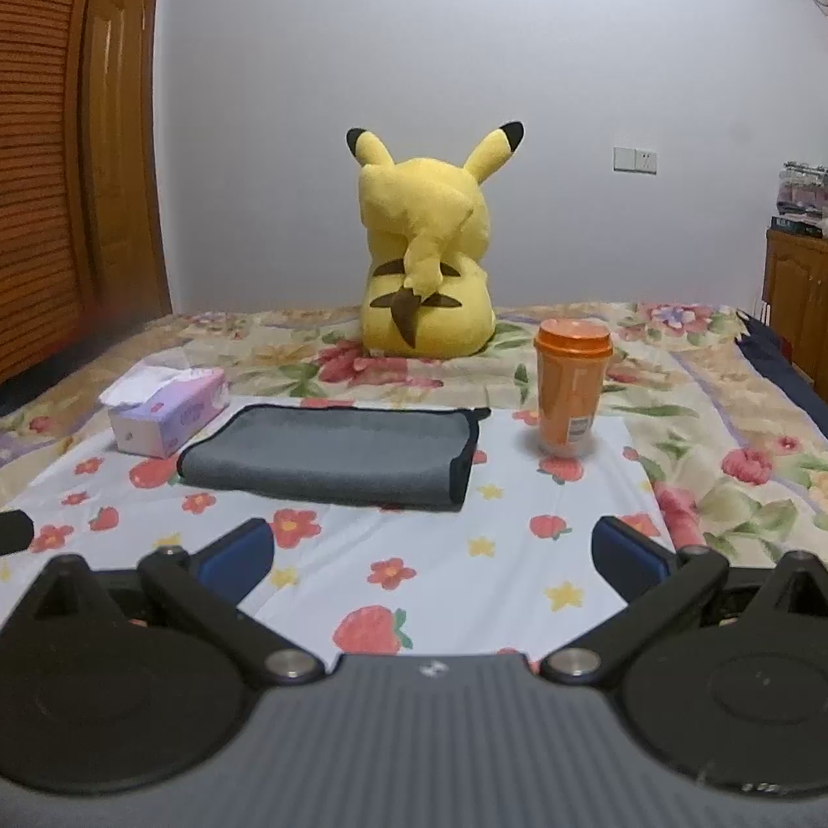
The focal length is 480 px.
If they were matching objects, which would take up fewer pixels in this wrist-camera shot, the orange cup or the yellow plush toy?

The yellow plush toy

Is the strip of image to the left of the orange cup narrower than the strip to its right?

No

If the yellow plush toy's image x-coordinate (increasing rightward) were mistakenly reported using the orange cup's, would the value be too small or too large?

Too large

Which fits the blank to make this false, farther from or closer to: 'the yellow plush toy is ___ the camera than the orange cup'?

Closer to

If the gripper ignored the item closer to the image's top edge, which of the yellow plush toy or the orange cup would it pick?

The orange cup

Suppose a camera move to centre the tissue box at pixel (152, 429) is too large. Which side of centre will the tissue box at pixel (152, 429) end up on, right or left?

Right

